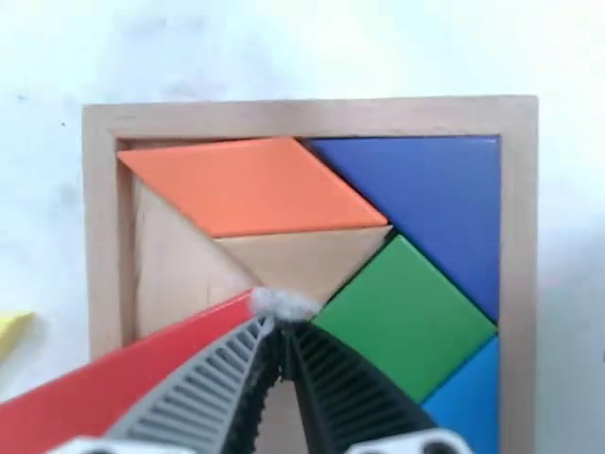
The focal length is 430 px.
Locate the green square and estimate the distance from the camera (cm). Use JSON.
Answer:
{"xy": [402, 316], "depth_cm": 11.4}

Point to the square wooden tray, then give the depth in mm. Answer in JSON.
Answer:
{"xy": [302, 115], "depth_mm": 111}

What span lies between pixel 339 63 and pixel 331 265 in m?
0.054

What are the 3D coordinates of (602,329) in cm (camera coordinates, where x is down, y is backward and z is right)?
(2.7, -11.3, 8.0)

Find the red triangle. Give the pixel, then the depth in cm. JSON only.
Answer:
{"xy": [113, 378], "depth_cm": 11.8}

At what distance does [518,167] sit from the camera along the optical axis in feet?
0.351

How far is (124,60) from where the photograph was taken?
0.120 meters

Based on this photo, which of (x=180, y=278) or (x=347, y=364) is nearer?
(x=347, y=364)

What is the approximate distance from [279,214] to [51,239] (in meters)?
0.071

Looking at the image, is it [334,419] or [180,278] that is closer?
[334,419]

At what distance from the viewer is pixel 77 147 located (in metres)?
0.125

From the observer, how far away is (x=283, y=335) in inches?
4.62

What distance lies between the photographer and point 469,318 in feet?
0.368

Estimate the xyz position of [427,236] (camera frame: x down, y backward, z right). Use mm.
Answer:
(3, -109, 32)

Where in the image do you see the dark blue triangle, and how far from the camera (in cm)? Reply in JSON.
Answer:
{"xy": [431, 200], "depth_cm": 10.9}

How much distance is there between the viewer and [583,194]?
0.110 meters

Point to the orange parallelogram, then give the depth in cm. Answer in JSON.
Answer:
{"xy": [251, 183], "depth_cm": 11.3}

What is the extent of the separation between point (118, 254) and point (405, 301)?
8.2 cm

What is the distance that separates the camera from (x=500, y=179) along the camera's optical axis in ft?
0.352

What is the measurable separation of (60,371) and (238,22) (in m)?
0.117

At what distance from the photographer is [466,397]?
11.4cm
